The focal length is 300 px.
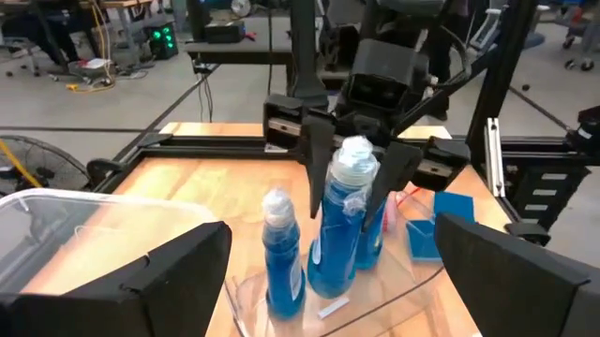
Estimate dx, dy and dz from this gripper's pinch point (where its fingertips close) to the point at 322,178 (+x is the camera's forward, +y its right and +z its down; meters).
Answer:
(0.137, 0.006, -0.014)

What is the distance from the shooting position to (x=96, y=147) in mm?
2437

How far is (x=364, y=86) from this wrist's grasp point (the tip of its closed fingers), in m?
0.165

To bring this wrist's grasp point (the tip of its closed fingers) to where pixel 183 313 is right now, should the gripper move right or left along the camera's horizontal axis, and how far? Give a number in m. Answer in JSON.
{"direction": "left", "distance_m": 0.039}

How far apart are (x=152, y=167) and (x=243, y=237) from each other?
1.033 feet

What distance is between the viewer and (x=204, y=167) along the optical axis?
2.153 feet

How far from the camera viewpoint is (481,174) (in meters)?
0.607

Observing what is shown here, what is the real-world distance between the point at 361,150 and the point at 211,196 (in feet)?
1.385

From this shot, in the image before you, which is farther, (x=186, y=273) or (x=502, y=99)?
(x=502, y=99)

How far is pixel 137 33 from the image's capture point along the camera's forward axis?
429.1cm

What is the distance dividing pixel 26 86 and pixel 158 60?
5.299ft

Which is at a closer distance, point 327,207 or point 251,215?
point 327,207

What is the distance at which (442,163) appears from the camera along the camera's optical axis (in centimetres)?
26.3

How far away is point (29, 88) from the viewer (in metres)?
3.615

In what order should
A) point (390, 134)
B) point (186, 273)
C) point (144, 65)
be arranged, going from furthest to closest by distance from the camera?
1. point (144, 65)
2. point (390, 134)
3. point (186, 273)

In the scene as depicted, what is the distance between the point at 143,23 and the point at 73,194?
488.6 cm

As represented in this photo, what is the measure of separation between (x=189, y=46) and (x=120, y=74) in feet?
12.164

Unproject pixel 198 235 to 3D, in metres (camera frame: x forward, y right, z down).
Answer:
(0.088, -0.030, 0.018)

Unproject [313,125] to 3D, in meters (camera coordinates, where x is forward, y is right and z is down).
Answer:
(0.257, 0.009, -0.039)

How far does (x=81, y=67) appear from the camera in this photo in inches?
144.50

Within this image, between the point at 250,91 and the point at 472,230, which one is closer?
the point at 472,230

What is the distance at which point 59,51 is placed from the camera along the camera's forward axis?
3648 millimetres

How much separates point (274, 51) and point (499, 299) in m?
0.986

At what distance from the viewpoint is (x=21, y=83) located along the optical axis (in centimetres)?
378.4

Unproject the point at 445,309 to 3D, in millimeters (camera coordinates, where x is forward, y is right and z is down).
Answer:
(373, 178, 171)

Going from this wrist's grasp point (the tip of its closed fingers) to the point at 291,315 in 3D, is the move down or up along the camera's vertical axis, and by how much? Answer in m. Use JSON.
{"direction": "down", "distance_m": 0.151}

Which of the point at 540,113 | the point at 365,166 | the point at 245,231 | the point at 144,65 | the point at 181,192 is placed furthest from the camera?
the point at 144,65
